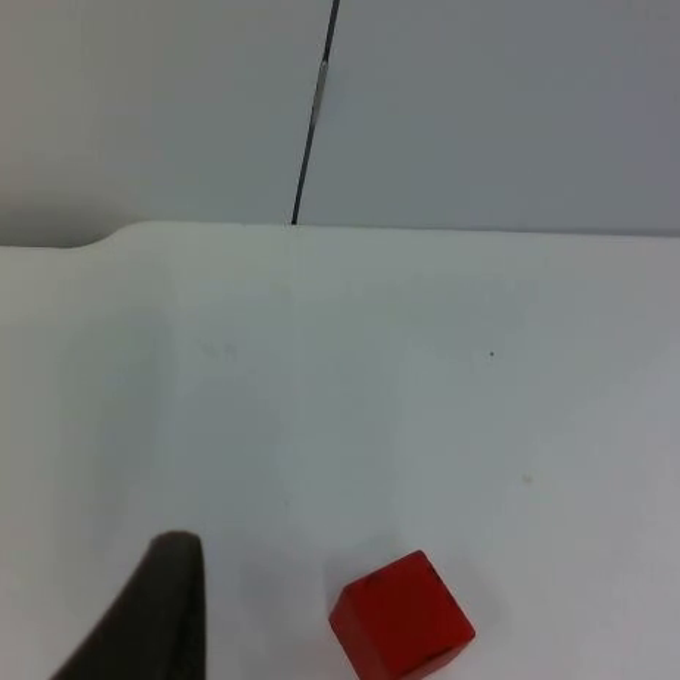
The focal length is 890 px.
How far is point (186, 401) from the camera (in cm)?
57.6
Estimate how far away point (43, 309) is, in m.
0.609
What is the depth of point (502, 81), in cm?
57.5
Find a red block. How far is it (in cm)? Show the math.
Pixel: (401, 618)
Opposite edges: (344, 653), (452, 595)
Size in pixels = sqrt((452 - 344)^2 + (653 - 595)^2) = 123 px
Actual size: about 6.8 cm
Depth = focal length * actual size / size in pixels = 890 * 6.8 / 123 = 49.2 cm
